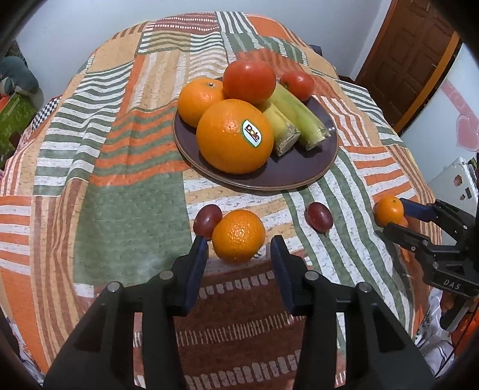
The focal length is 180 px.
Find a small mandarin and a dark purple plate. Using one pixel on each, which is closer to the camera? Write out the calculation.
Small mandarin: at (239, 235), depth ≈ 11.1 cm
Dark purple plate: at (299, 177), depth ≈ 16.4 cm
Depths: 11.1 < 16.4
Closer to the camera: small mandarin
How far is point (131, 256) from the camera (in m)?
0.126
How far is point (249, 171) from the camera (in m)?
0.150
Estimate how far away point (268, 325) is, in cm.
10.5
